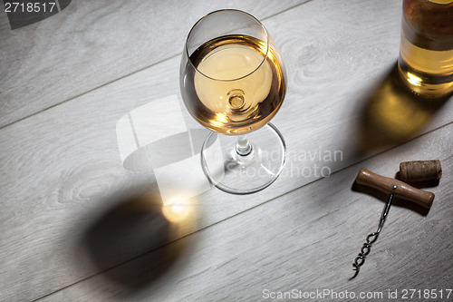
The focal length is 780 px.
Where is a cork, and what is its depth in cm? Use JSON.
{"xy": [420, 170], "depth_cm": 71.4}
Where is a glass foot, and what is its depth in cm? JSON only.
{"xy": [244, 160], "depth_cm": 76.0}
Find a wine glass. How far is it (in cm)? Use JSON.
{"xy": [236, 98], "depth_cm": 65.0}
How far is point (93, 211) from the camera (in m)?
0.751
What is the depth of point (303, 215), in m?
0.728
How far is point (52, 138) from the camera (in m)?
0.779
